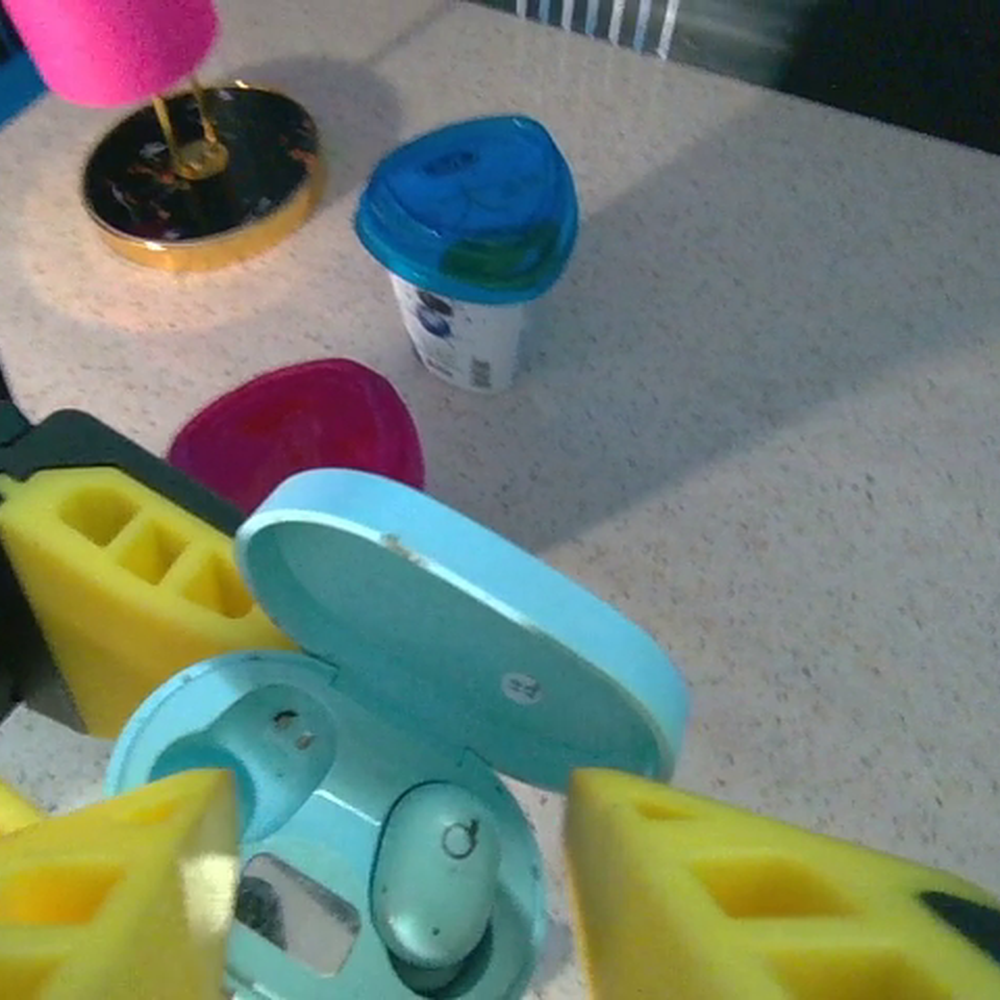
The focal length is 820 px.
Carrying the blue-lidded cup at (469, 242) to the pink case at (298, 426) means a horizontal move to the left in the frame.
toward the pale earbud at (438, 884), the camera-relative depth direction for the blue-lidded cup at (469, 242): closer
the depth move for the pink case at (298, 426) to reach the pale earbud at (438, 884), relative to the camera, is closer
